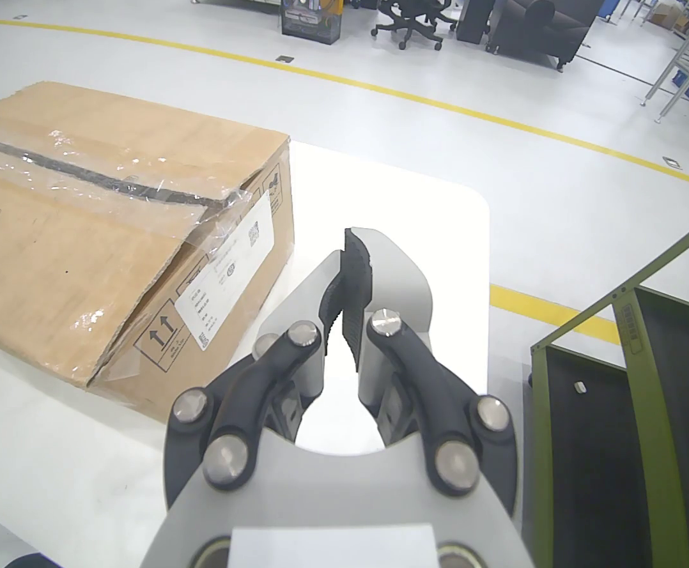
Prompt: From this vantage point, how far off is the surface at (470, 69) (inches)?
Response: 91 in

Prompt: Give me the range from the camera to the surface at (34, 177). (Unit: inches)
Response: 8 in

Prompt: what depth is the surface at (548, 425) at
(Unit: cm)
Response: 77 cm

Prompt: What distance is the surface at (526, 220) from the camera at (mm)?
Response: 1406 mm

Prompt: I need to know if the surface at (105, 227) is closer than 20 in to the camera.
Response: Yes

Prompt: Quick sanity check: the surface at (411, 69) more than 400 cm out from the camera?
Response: No

